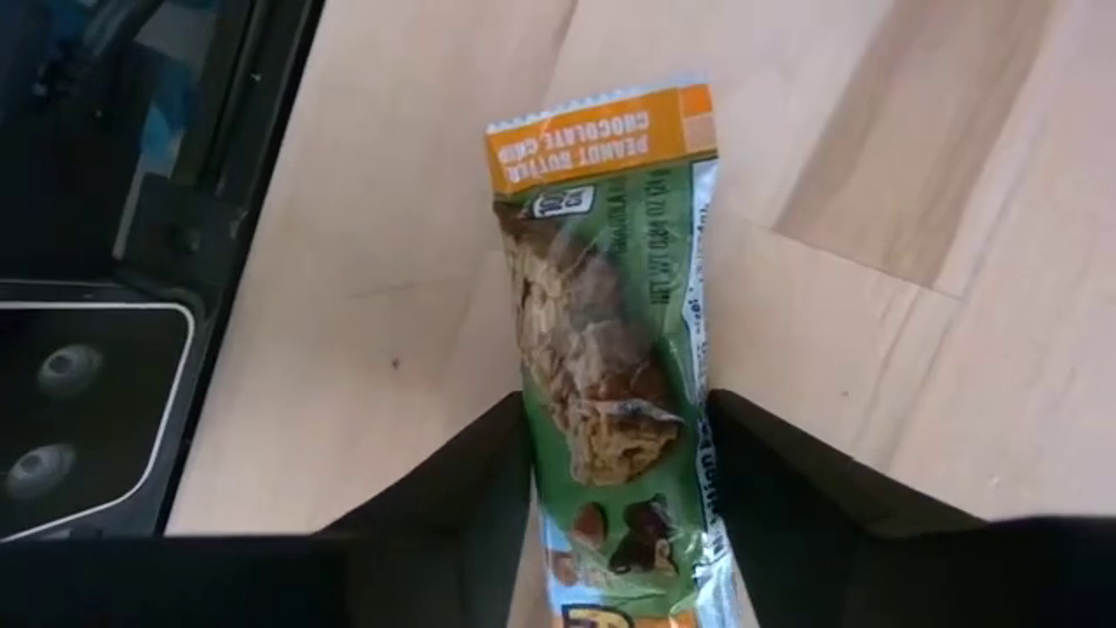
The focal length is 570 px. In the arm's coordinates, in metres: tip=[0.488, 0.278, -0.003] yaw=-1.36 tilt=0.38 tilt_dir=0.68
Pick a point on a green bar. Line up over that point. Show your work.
Green bar: at (609, 349)
Where the gripper would land: (623, 411)
Offset right in the picture ≈ 0.000 m
Offset up in the picture ≈ 0.013 m
Picture right, in the arm's axes = (cos(yaw), sin(yaw)) = (cos(-1.36), sin(-1.36)) = (0.209, -0.978)
Picture up, in the arm's axes = (-sin(yaw), cos(yaw)) = (0.978, 0.209)
Move = offset right * picture right + offset up * picture up = 0.000 * (0.209, -0.978) + 0.013 * (0.978, 0.209) = (0.013, 0.003) m
Target = tip + move = (0.488, 0.278) + (0.013, 0.003) = (0.501, 0.281) m
Distance to move = sqrt(0.013^2 + 0.003^2) = 0.013 m
Already lined up (within 0.02 m)? 0.013 < 0.02, so yes
